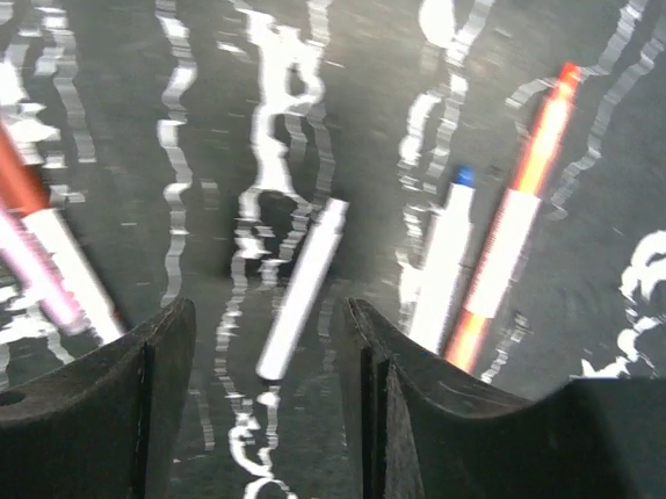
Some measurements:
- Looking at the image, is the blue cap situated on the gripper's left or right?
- right
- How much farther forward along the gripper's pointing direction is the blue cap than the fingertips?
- 0.054 metres
